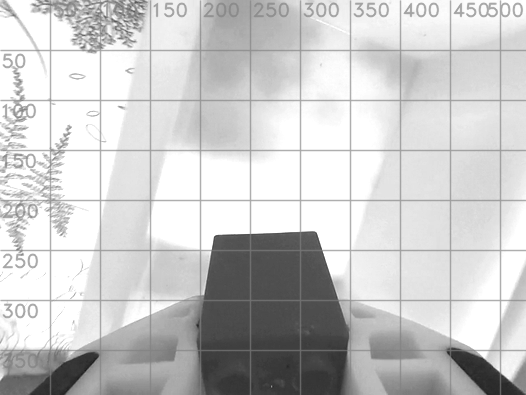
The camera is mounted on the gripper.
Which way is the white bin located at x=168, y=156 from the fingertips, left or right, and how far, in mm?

46 millimetres to the left

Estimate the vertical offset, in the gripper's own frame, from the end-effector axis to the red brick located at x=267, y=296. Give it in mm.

18 millimetres up

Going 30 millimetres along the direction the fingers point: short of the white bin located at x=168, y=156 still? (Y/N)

Y

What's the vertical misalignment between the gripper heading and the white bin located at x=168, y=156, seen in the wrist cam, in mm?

26 millimetres up

